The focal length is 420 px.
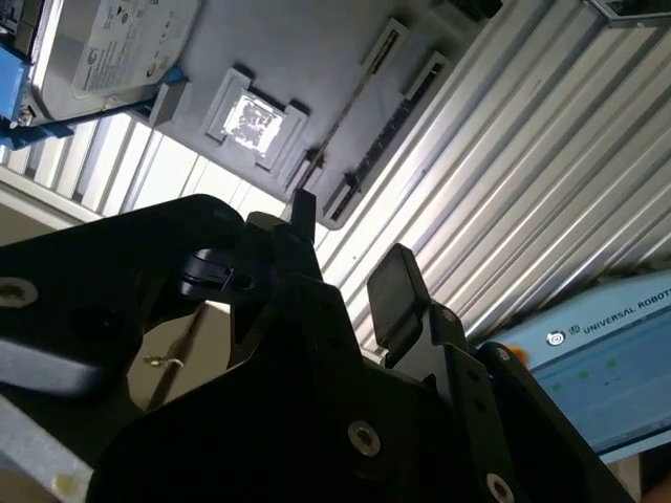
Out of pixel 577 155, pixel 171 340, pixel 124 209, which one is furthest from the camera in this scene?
pixel 171 340

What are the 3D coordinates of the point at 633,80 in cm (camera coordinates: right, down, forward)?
(22.2, -12.7, 30.5)

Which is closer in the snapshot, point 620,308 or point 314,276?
point 314,276

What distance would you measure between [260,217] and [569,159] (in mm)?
305

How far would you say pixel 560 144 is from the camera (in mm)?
328

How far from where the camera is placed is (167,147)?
13.10 inches

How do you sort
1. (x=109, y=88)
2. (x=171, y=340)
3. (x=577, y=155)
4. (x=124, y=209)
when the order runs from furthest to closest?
(x=171, y=340) → (x=124, y=209) → (x=577, y=155) → (x=109, y=88)

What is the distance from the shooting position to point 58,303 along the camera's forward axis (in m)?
0.066

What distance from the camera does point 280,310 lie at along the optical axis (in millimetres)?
92

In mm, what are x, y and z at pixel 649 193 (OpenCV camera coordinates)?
(265, -49, 346)

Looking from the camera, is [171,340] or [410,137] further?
[171,340]

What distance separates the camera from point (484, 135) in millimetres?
326

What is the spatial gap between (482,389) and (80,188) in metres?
0.371

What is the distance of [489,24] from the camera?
0.950 ft

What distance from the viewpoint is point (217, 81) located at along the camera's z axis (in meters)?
0.301

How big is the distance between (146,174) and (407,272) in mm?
284

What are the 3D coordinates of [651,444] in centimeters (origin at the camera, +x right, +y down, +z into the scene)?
(34.3, 21.0, 44.4)

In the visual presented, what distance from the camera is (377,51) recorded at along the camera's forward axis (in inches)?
11.22

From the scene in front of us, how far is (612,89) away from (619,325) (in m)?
0.202

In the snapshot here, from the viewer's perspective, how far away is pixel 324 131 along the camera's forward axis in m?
0.317

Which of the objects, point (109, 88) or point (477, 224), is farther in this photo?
point (477, 224)

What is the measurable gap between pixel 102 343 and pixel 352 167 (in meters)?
0.282

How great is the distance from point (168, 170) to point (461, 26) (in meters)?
0.249
